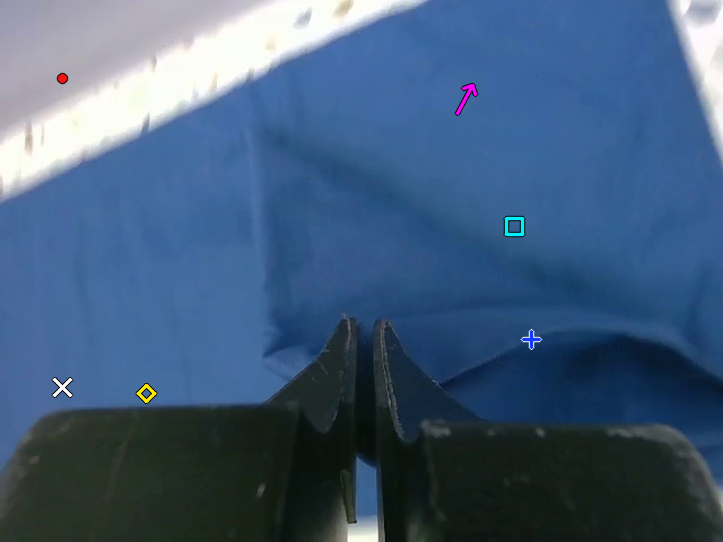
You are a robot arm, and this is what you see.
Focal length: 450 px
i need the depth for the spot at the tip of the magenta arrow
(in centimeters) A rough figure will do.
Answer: It's about 28 cm away.
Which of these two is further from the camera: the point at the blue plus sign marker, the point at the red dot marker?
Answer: I'd go with the point at the red dot marker.
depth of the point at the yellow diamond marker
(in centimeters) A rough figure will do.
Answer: I'd say 35 cm.
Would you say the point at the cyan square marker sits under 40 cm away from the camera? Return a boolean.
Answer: True
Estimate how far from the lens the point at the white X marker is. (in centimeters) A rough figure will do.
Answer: 38 cm from the camera.
